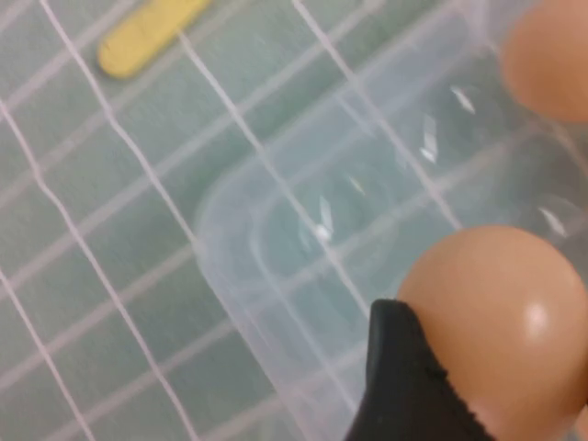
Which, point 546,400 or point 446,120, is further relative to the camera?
point 446,120

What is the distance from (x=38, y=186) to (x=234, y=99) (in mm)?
116

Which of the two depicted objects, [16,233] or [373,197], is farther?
[16,233]

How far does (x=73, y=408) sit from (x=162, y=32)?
0.19 meters

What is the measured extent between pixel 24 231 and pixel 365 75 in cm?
18.9

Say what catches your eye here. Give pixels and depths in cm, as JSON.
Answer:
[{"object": "egg", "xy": [505, 312], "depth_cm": 11.4}]

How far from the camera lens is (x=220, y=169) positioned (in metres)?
0.25

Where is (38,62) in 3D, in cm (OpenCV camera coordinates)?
(-13.3, -8.4, 29.0)

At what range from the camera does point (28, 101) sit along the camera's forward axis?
0.29m

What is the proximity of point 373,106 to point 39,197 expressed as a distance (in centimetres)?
17.5

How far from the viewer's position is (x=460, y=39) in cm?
21.9

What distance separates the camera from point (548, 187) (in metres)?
0.21

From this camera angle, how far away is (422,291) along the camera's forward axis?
12.1cm

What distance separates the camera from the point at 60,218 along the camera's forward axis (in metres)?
0.28

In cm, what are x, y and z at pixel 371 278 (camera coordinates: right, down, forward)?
(3.1, 2.2, 22.9)

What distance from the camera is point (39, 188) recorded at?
28.6 centimetres

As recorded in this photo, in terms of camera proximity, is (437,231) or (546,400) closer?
(546,400)

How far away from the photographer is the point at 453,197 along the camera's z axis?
220 mm
